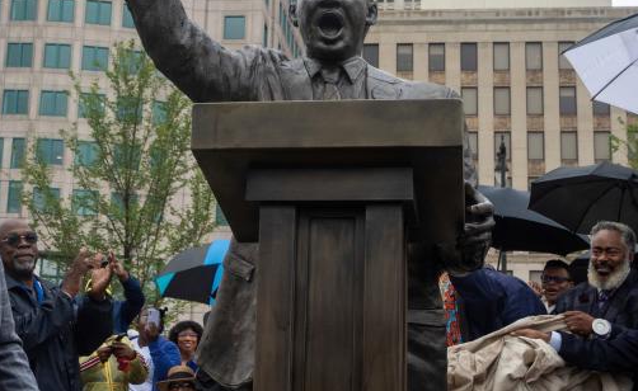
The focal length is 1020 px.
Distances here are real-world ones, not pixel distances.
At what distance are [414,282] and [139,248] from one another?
86.3ft

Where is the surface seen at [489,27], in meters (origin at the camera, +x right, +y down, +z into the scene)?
(11.54, -11.37, 68.26)

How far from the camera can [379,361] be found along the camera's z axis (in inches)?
96.0

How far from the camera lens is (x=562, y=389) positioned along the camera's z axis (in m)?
6.31

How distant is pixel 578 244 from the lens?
33.1ft

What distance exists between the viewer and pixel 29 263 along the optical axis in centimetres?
617

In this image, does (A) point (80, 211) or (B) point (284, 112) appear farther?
(A) point (80, 211)

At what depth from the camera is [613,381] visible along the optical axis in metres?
6.28

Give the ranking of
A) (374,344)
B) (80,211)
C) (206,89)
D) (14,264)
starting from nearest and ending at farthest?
(374,344)
(206,89)
(14,264)
(80,211)

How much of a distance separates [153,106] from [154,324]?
20286 mm

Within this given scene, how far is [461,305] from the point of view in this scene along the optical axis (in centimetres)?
766

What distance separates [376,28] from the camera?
6537cm

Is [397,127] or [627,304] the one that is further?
[627,304]

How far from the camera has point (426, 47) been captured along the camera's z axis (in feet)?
223

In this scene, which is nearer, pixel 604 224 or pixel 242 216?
pixel 242 216

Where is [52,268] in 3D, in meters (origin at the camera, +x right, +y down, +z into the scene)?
(-13.36, 3.66, 52.14)

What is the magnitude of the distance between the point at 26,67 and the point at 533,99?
32.5 m

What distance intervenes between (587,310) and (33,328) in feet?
11.4

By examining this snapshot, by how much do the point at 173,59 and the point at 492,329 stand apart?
5035mm

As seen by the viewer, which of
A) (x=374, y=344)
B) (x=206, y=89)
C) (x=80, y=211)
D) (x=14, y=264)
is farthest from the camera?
(x=80, y=211)

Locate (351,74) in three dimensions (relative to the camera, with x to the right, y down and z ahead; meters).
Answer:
(0.12, -0.44, 3.66)

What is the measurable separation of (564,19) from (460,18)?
7119 mm

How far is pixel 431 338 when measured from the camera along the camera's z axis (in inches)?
133
